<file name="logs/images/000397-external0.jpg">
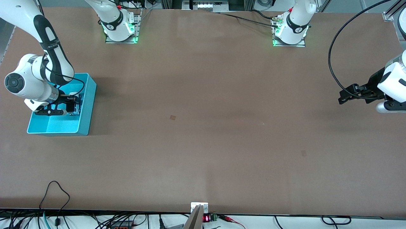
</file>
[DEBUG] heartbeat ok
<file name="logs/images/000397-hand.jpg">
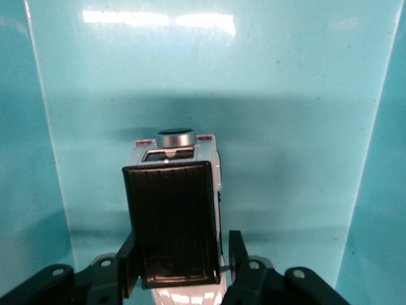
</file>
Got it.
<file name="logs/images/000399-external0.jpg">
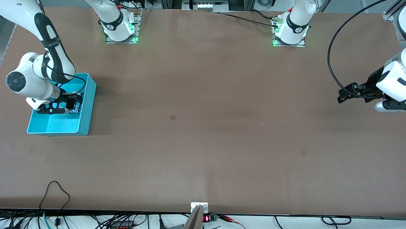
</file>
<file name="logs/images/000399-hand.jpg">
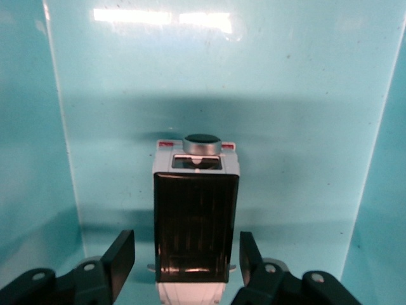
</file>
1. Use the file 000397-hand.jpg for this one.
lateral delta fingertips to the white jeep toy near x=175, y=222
Left: 0.5 centimetres
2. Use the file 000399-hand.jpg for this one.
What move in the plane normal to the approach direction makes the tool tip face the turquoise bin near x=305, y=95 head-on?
Right: 7.8 centimetres / up: 9.8 centimetres
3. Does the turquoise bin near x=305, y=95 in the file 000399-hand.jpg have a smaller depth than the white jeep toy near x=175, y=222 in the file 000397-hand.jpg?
No
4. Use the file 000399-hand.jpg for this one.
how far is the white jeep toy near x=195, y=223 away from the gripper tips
Approximately 4.1 centimetres
